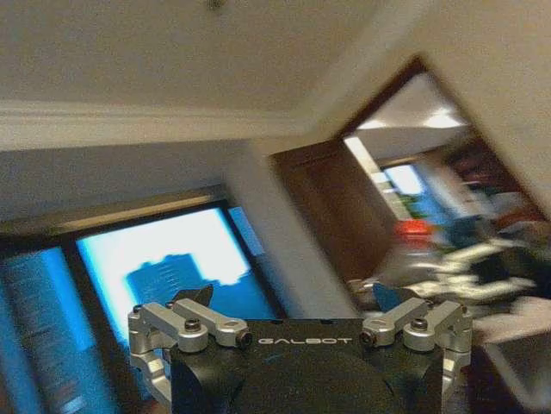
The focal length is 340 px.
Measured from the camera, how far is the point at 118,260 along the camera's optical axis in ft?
6.774

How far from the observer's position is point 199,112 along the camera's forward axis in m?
2.003

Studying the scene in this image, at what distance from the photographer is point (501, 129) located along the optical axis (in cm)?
173.4

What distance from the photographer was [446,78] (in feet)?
6.049

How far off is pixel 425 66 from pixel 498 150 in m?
0.597

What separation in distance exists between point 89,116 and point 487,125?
6.582 feet

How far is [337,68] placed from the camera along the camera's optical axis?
7.427 feet

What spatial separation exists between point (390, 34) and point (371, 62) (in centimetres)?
19.2

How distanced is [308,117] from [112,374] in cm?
205.2

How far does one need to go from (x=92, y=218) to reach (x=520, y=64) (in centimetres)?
249.0

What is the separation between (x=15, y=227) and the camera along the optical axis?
5.976ft

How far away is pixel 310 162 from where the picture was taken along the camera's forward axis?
238.8 cm

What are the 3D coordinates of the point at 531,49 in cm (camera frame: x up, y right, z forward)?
(74.0, 117.2, 155.5)

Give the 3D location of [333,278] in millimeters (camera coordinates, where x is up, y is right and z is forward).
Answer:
(-396, 333, 1992)

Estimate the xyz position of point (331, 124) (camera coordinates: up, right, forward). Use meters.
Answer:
(0.635, 0.400, 2.509)

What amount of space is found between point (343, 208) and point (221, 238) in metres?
0.914

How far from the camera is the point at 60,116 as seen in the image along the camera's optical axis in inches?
59.60

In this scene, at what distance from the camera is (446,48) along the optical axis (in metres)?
1.804
